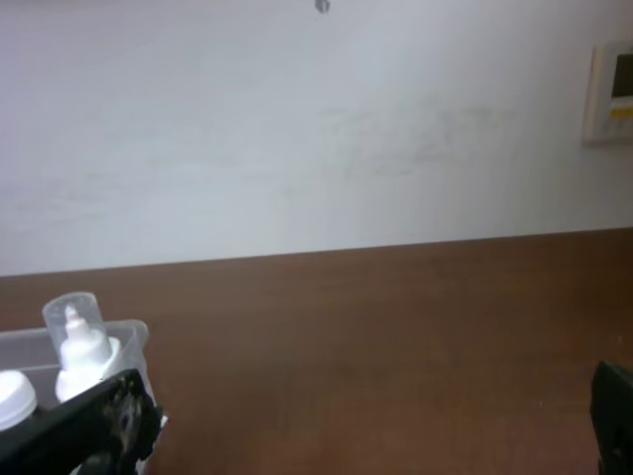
please estimate depth for the small bottle at 0,401
A rough figure will do.
Answer:
25 cm
Looking at the image, how far left or right of the fingertips is the small bottle at 0,401? A rough figure will do.
Answer:
left: 21 cm
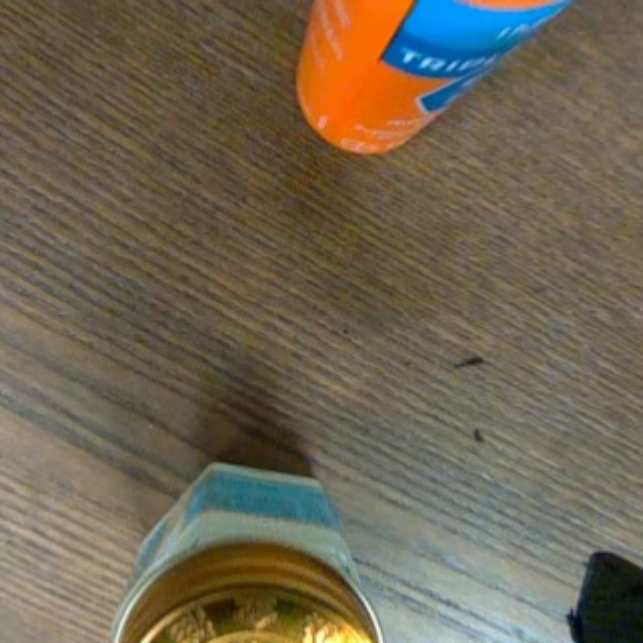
please estimate depth for the small bottle at 399,53
A rough figure will do.
Answer:
8 cm
